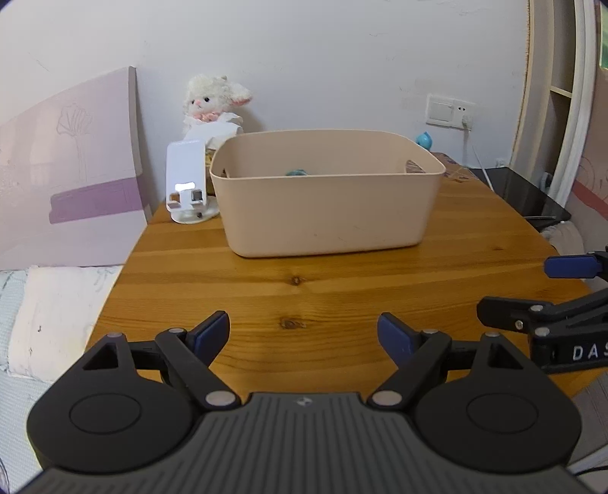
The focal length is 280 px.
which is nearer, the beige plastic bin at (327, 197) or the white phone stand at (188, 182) beige plastic bin
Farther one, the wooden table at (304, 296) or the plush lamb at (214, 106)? plush lamb
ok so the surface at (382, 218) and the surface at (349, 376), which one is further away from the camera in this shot surface at (382, 218)
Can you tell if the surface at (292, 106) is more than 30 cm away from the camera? Yes
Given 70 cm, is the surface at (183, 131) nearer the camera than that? Yes
